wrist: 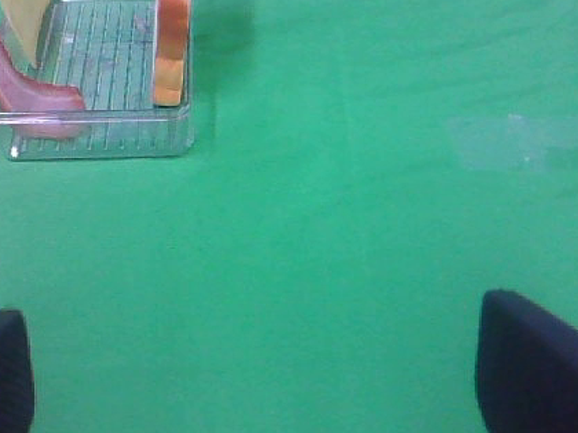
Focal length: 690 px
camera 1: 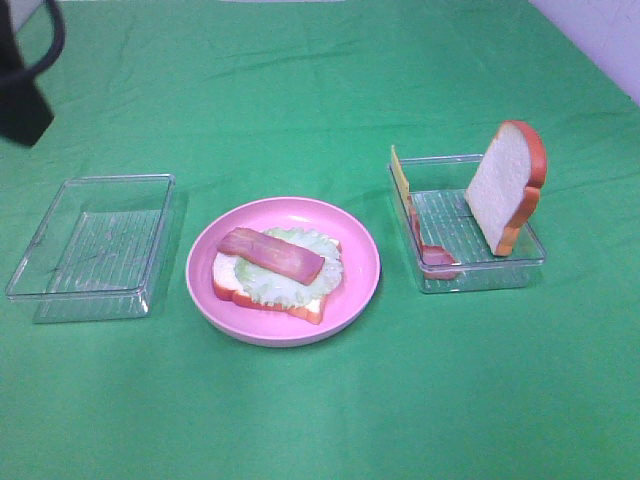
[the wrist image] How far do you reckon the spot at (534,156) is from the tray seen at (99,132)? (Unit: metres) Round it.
0.29 m
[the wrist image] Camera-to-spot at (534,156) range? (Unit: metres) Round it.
0.47 m
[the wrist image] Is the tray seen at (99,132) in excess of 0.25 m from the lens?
Yes
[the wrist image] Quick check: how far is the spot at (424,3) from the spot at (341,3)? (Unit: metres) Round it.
0.07 m
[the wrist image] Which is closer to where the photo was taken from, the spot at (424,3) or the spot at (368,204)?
The spot at (368,204)
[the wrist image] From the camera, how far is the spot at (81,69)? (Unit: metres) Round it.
0.49 m
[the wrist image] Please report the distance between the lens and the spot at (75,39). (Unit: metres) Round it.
0.51 m
